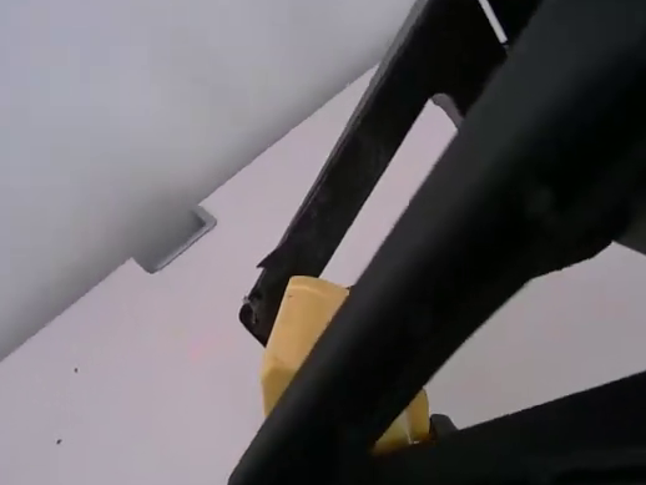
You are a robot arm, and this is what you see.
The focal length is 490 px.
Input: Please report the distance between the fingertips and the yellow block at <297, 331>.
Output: 3.9 cm.
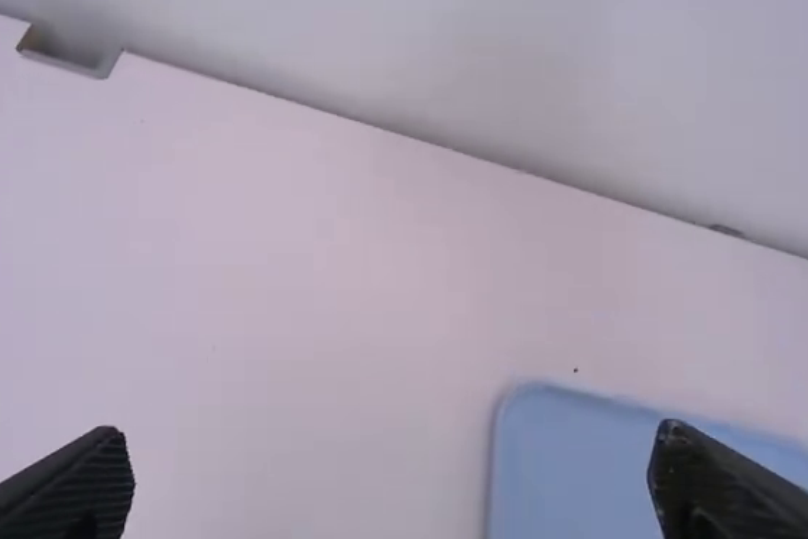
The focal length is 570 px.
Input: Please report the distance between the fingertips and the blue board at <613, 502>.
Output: 33.5 cm.
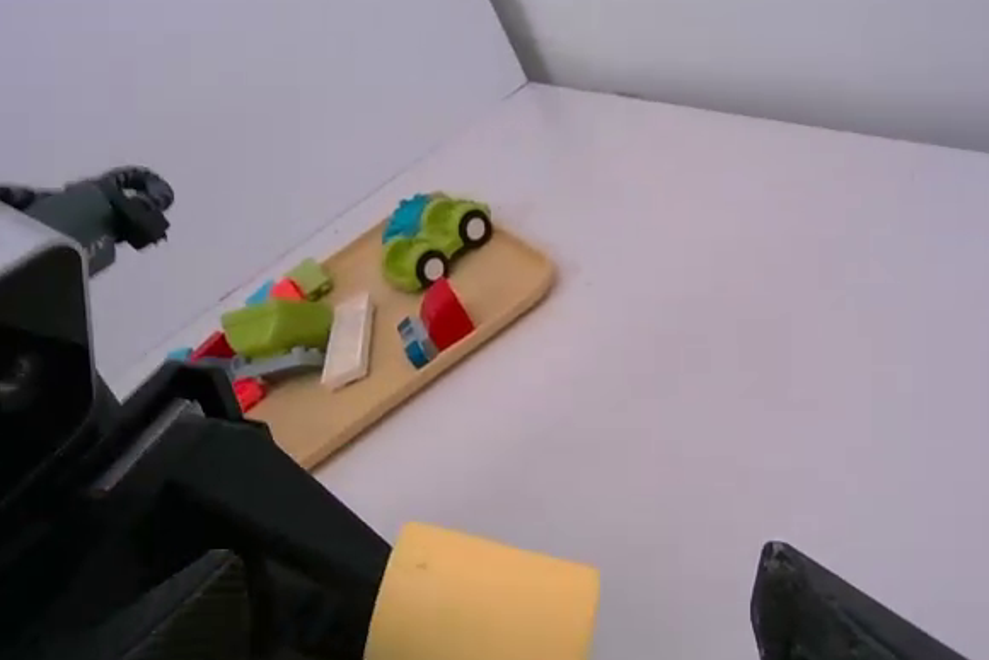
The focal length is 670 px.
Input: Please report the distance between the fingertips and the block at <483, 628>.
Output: 0.7 cm.
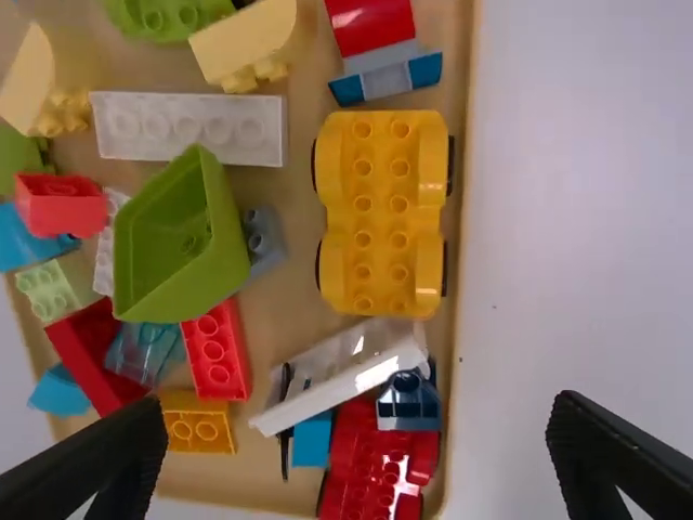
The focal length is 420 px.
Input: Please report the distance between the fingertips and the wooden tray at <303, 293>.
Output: 14.4 cm.
